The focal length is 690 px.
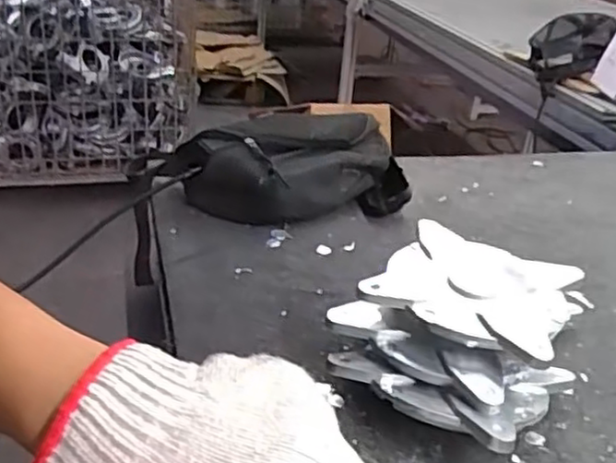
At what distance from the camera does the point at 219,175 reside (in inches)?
29.09

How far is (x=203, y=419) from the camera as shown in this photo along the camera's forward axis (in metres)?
0.252

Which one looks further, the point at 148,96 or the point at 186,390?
the point at 148,96

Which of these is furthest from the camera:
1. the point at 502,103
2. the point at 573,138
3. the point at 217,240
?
the point at 502,103

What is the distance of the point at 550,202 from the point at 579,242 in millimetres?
84

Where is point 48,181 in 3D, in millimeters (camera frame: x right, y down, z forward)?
(-780, -151, 2059)

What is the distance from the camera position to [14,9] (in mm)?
1896

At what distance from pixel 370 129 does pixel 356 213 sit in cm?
12.5

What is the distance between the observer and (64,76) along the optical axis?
1.974m

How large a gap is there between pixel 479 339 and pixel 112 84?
1.770m

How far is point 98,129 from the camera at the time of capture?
204.8 centimetres

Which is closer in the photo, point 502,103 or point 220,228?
point 220,228

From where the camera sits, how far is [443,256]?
1.853ft

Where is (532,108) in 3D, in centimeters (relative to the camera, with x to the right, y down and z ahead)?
(42.9, -23.5, 131.9)

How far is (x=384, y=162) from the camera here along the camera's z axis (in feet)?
2.673

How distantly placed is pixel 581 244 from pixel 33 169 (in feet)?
5.590

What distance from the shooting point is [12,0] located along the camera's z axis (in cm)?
190.6

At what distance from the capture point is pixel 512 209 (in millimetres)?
825

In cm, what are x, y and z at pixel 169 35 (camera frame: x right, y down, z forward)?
(-44.1, -62.2, 218.4)

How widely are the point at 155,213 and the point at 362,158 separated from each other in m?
0.247

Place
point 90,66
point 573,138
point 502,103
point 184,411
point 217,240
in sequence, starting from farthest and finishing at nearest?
point 90,66, point 502,103, point 573,138, point 217,240, point 184,411

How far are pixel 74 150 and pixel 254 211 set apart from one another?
1.479 meters
